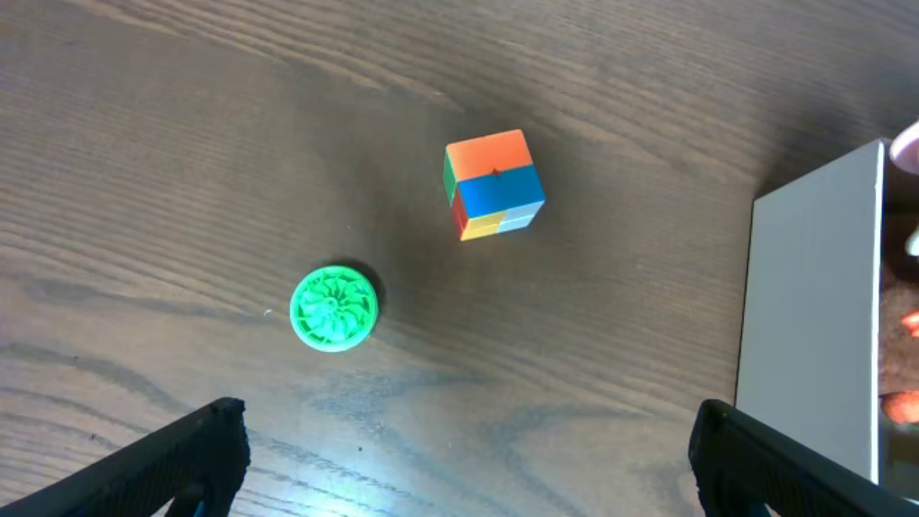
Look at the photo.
Prompt: How wide do my fingers need to spread to hold the green round toy located at 333,300 in mm? Answer in JSON.
Response: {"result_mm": 51}

Prompt: Tell me how far into the scene the green round toy located at 333,300 sits, measured from the camera. Give it in mm. Answer in JSON.
Response: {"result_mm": 279}

Prompt: How far from the camera would you say the multicoloured cube located at 496,196 is in mm? Answer in JSON.
Response: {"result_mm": 277}

